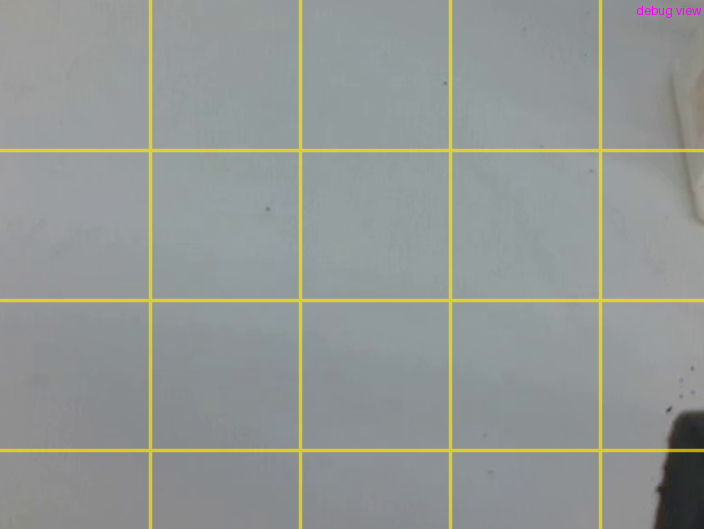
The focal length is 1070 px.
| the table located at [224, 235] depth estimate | 14 inches |
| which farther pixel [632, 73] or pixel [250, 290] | Pixel [632, 73] |
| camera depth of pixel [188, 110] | 16 inches |
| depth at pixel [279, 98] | 17 inches |
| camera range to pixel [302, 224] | 14 inches |
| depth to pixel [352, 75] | 17 inches |
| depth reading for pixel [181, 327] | 13 inches |
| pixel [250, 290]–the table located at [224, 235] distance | 1 inch |
